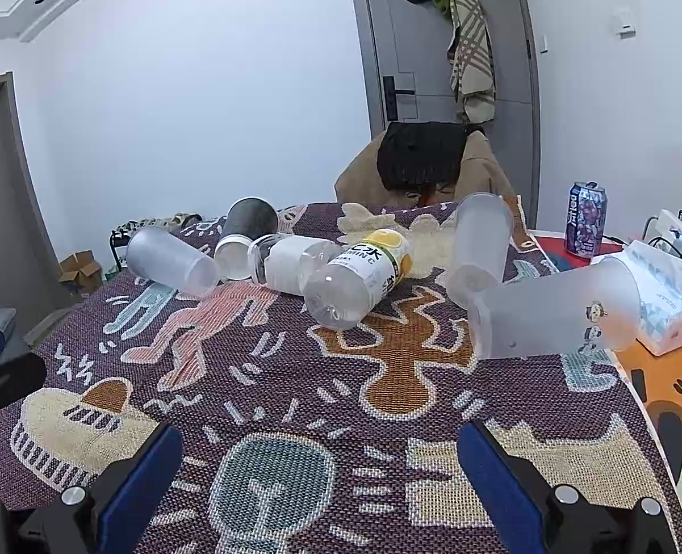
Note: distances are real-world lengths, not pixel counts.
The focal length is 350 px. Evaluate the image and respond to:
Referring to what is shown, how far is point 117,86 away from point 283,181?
1309 mm

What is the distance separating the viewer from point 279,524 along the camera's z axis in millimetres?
162

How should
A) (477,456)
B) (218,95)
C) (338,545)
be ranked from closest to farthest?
(477,456) < (338,545) < (218,95)

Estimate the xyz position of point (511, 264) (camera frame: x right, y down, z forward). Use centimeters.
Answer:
(23.1, -2.3, 43.5)

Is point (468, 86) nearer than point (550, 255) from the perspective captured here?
No

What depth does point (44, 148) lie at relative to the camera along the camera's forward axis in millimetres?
1824

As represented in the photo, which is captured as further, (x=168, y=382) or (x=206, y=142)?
(x=206, y=142)

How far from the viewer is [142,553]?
0.441 feet

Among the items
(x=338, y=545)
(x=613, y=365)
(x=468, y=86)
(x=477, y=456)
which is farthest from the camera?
(x=468, y=86)

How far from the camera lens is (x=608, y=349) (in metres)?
0.258

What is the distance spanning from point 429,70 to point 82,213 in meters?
2.488

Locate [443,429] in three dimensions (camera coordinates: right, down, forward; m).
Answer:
(0.072, 0.102, 0.215)

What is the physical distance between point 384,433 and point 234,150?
187.8 centimetres

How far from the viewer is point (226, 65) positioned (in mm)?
1571

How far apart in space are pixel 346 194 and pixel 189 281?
82.3cm

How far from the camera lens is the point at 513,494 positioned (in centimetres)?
7.0

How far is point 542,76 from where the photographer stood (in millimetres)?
1318

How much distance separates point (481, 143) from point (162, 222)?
1.742 m

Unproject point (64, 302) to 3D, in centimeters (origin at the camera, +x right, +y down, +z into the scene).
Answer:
(-227.6, 12.8, 221.8)

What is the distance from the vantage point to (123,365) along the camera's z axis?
31.0cm

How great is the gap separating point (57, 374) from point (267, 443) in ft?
0.934

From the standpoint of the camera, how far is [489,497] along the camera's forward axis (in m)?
0.082

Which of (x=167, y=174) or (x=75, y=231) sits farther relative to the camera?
(x=75, y=231)
